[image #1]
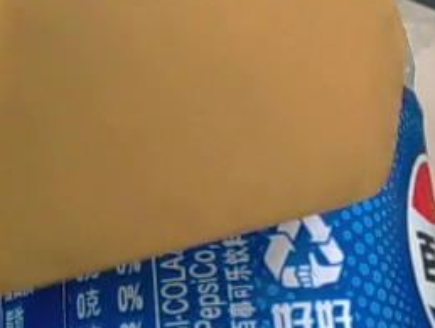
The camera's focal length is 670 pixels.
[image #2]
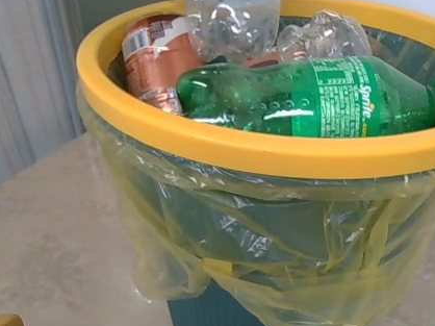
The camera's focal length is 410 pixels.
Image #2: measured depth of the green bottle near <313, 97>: 20.0 cm
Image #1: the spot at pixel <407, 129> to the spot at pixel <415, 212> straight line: 1.0 cm
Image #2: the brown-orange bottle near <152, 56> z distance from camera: 27.8 cm
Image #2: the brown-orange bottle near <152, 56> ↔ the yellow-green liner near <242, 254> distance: 14.6 cm
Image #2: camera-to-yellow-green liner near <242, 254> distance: 21.3 cm
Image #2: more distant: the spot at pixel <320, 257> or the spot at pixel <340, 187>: the spot at pixel <320, 257>
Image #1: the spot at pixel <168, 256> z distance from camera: 6.4 cm
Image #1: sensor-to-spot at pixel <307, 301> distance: 6.4 cm
